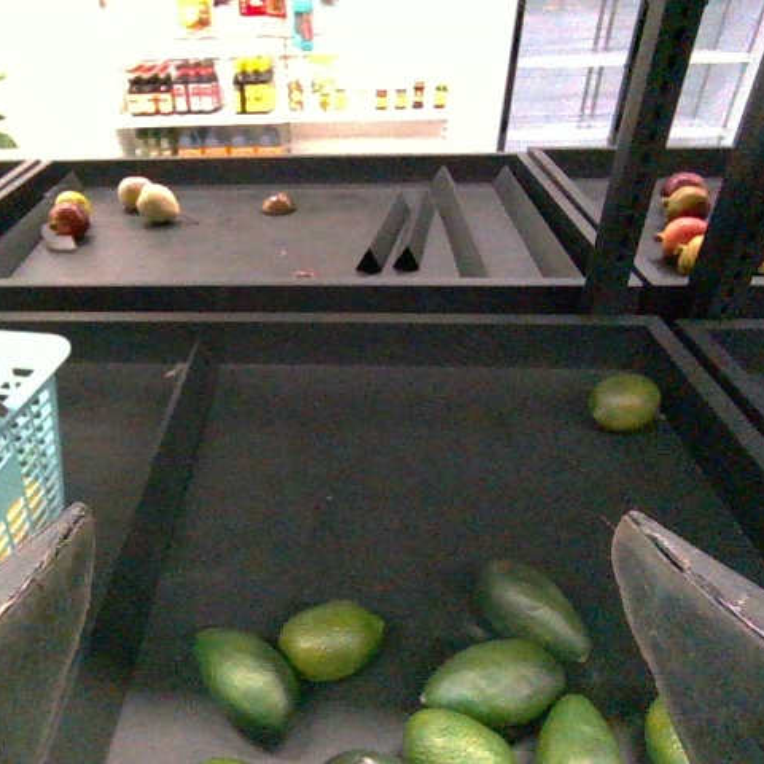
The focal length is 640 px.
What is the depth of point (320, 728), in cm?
46.7
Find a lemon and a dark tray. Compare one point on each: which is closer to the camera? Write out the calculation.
Lemon: pixel (335, 637), depth ≈ 49.1 cm
Dark tray: pixel (358, 457), depth ≈ 73.7 cm
Comparison: 49.1 < 73.7
Answer: lemon
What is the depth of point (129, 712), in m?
0.49
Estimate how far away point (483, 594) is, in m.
0.53
